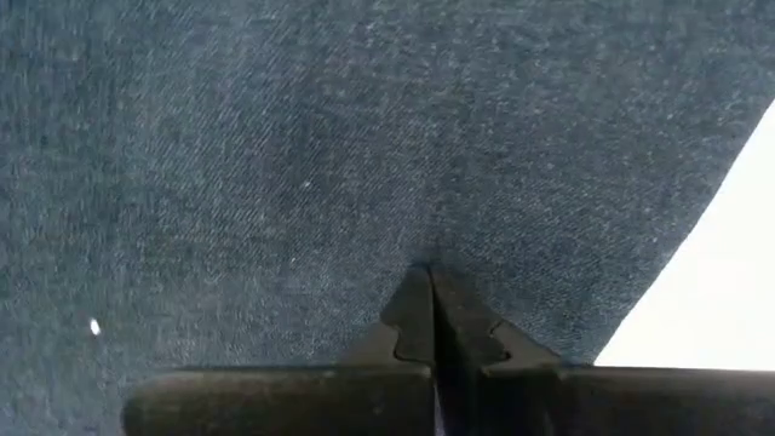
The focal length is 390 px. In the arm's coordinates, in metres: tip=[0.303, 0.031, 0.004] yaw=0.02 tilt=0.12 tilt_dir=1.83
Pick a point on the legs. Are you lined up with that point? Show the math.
Legs: pixel (423, 242)
Going straight down, the gripper lands at: (426, 284)
Error right in the image ~ -0.001 m
Error up in the image ~ 0.012 m
Image right, in the arm's axes = (cos(yaw), sin(yaw)) = (cos(0.02), sin(0.02)) = (1.000, 0.020)
Image up, in the arm's axes = (-sin(yaw), cos(yaw)) = (-0.020, 1.000)
Move = error right * image right + error up * image up = -0.001 * (1.000, 0.020) + 0.012 * (-0.020, 1.000) = (-0.001, 0.012) m
New position = tip + move = (0.303, 0.031) + (-0.001, 0.012) = (0.302, 0.043) m
Distance to move = sqrt((-0.001)**2 + 0.012**2) = 0.012 m
Lined up (within 0.02 m)? 0.012 < 0.02, so yes
